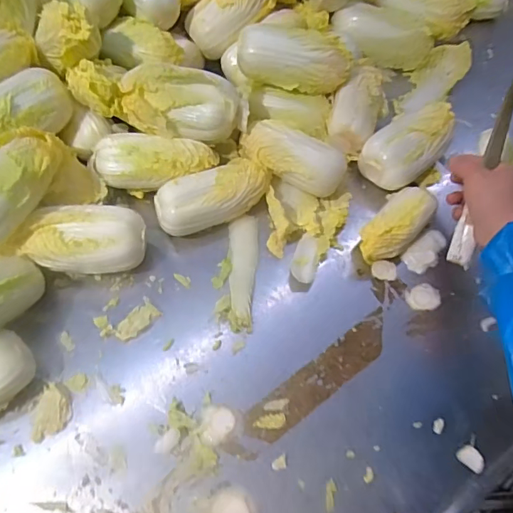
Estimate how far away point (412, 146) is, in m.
0.57
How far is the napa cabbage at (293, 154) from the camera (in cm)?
57.9
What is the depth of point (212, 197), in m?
0.54
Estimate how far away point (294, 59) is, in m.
0.57
